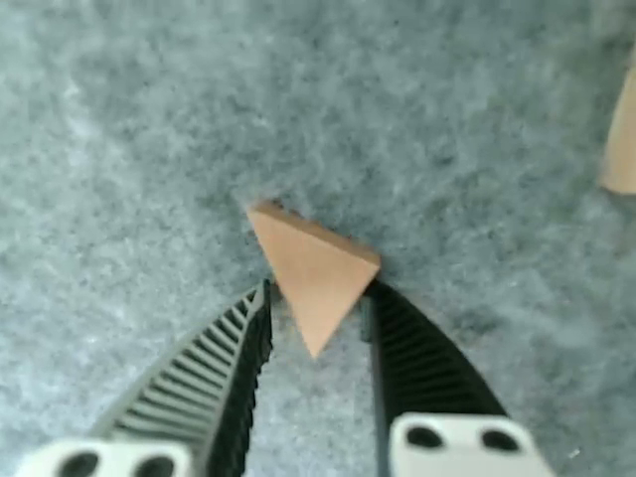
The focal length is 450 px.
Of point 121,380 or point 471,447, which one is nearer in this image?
point 471,447

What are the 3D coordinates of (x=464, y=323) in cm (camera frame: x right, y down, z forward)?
(4.2, 2.3, 12.7)

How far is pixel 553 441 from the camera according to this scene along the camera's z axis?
0.147 meters

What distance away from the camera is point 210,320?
4.17 inches

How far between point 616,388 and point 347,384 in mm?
83

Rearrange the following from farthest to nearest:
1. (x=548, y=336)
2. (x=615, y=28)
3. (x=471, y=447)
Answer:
(x=548, y=336) > (x=615, y=28) > (x=471, y=447)

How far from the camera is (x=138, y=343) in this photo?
128mm

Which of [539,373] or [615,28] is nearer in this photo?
[615,28]

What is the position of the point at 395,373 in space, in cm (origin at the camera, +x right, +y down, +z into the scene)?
(1.6, 2.7, 9.1)

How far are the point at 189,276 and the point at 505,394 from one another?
10.1 centimetres

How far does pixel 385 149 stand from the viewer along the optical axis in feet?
0.348

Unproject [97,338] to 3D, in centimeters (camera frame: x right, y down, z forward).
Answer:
(-6.2, 2.7, 12.7)

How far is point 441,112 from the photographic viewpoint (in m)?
0.103

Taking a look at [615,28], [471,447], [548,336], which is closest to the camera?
[471,447]

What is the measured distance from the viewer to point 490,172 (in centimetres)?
10.9

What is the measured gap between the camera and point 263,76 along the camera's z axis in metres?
0.099

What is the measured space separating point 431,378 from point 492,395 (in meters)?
0.011

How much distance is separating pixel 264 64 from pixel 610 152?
83mm

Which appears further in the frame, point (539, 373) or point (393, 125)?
point (539, 373)

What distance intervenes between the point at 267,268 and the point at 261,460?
72 millimetres

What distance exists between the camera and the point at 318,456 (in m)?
0.148

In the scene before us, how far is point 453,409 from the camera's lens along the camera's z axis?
81 mm

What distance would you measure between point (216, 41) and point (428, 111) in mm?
49
